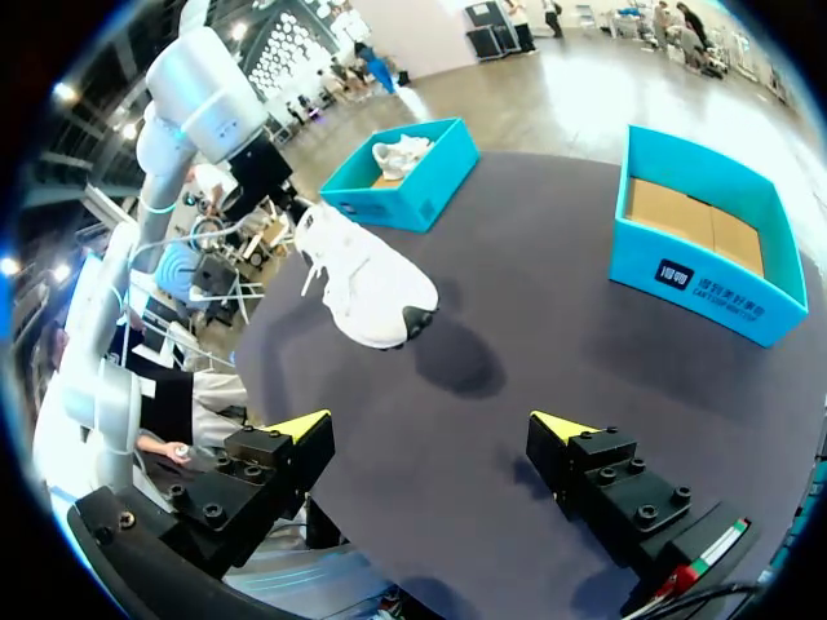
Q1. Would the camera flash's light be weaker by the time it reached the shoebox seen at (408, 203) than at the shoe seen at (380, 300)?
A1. yes

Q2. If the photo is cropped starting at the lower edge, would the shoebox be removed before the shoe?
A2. no

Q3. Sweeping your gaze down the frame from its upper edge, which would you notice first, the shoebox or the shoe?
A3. the shoebox

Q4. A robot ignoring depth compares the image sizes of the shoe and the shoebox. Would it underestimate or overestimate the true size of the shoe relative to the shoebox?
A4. overestimate

